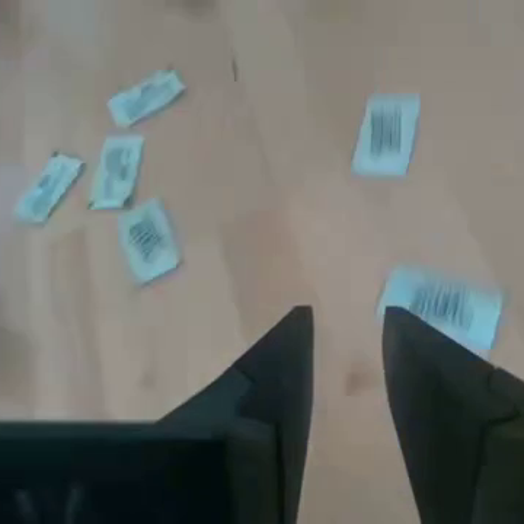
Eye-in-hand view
The lateral offset of the small green packet seen at (147, 235) from the gripper fingertips is 11.5 cm left.
